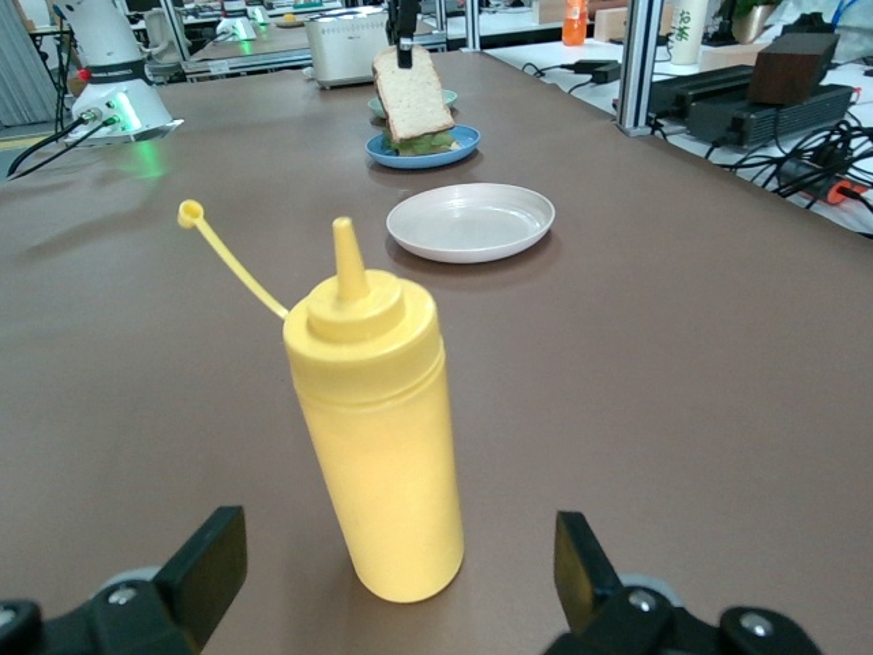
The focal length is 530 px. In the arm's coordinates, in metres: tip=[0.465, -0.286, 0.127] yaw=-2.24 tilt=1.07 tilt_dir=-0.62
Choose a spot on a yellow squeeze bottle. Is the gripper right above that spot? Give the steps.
Yellow squeeze bottle: at (364, 348)
Where the gripper would land: below the image
Offset right in the image ≈ -0.011 m
Offset up in the image ≈ 0.048 m
Image right, in the arm's axes = (cos(yaw), sin(yaw)) = (cos(-2.24), sin(-2.24)) = (-0.620, -0.784)
Image up, in the arm's axes = (-sin(yaw), cos(yaw)) = (0.784, -0.620)
Move = offset right × image right + offset up × image up = -0.011 × (-0.620, -0.784) + 0.048 × (0.784, -0.620) = (0.044, -0.021) m
Goal = tip + move = (0.465, -0.286) + (0.044, -0.021) = (0.509, -0.307) m
Length of the move = √(0.044² + (-0.021)²) = 0.049 m
Lined up (within 0.02 m)? 0.049 ≥ 0.02, so no
